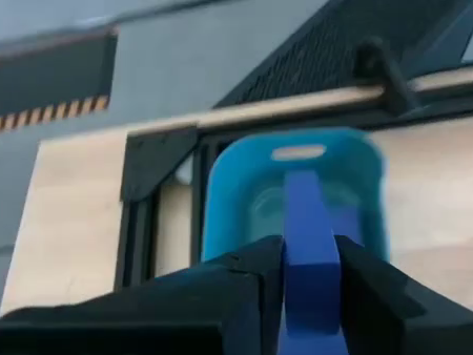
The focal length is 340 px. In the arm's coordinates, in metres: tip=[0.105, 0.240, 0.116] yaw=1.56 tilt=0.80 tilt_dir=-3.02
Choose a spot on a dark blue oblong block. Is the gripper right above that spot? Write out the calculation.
Dark blue oblong block: pixel (306, 247)
Going straight down, the gripper lands at: (307, 251)
Error right in the image: about 0.001 m
Error up in the image: about -0.003 m
Image right, in the arm's axes = (cos(yaw), sin(yaw)) = (cos(1.56), sin(1.56)) = (0.011, 1.000)
Image up, in the arm's axes = (-sin(yaw), cos(yaw)) = (-1.000, 0.011)
Move = error right * image right + error up * image up = 0.001 * (0.011, 1.000) + (-0.003) * (-1.000, 0.011) = (0.003, 0.001) m
New position = tip + move = (0.105, 0.240) + (0.003, 0.001) = (0.108, 0.241) m
Distance to move = sqrt(0.003^2 + 0.001^2) = 0.003 m
Lined up (within 0.02 m)? 0.003 < 0.02, so yes
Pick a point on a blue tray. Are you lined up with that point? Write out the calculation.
Blue tray: pixel (235, 189)
Going straight down, the gripper lands at: (307, 251)
Error right in the image: about -0.050 m
Error up in the image: about 0.069 m
Image right, in the arm's axes = (cos(yaw), sin(yaw)) = (cos(1.56), sin(1.56)) = (0.011, 1.000)
Image up, in the arm's axes = (-sin(yaw), cos(yaw)) = (-1.000, 0.011)
Move = error right * image right + error up * image up = -0.050 * (0.011, 1.000) + 0.069 * (-1.000, 0.011) = (-0.070, -0.049) m
New position = tip + move = (0.105, 0.240) + (-0.070, -0.049) = (0.035, 0.191) m
Distance to move = sqrt((-0.070)^2 + (-0.049)^2) = 0.085 m
Lined up (within 0.02 m)? 0.085 >= 0.02, so no
